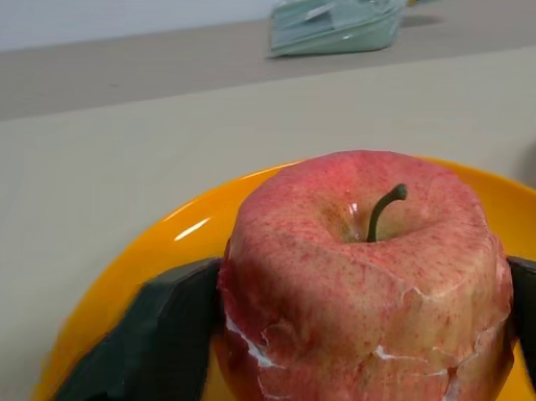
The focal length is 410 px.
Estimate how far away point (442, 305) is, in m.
0.07
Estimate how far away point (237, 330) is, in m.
0.08
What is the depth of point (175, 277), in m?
0.09
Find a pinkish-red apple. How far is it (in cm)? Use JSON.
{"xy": [364, 351], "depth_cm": 7.0}
